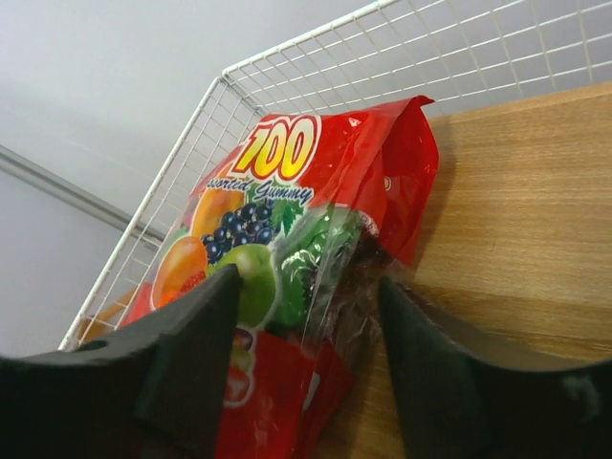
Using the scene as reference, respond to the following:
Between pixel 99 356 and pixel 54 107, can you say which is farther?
pixel 54 107

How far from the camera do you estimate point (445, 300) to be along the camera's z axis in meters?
0.145

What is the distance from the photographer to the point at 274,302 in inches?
4.83

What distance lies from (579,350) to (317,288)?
8.1 cm

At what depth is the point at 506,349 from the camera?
0.074m

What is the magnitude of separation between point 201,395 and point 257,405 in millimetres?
29

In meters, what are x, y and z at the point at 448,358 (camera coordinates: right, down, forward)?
(0.026, 0.024, 0.071)

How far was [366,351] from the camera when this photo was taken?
6.16 inches

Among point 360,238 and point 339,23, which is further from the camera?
point 339,23

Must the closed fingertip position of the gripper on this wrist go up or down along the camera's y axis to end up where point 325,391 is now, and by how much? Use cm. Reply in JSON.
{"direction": "down", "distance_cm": 3.8}

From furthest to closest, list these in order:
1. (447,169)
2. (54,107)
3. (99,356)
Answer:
(54,107)
(447,169)
(99,356)

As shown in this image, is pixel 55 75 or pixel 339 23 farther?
pixel 55 75

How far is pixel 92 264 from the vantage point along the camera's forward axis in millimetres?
720

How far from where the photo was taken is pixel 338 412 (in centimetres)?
15.1

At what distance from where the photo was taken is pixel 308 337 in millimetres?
118

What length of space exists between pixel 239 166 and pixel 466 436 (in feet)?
0.440

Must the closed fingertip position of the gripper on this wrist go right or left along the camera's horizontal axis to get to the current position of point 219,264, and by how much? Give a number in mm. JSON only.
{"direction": "left", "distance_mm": 33}

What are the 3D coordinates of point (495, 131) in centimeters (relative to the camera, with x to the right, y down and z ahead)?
(8.4, -4.6, 16.8)

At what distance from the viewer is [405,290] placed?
121 mm

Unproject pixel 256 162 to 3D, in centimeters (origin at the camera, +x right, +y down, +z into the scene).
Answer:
(-2.3, -3.1, 16.1)

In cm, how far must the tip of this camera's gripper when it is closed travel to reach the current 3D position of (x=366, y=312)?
2.7

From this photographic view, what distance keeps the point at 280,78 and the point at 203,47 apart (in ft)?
0.501

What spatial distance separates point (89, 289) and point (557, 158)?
781mm

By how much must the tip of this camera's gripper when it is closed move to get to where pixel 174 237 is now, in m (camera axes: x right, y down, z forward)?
(-0.063, -0.017, 0.030)

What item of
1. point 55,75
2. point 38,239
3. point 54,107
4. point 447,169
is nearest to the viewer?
point 447,169

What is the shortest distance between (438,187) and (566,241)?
5.9 cm

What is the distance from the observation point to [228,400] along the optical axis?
0.397ft
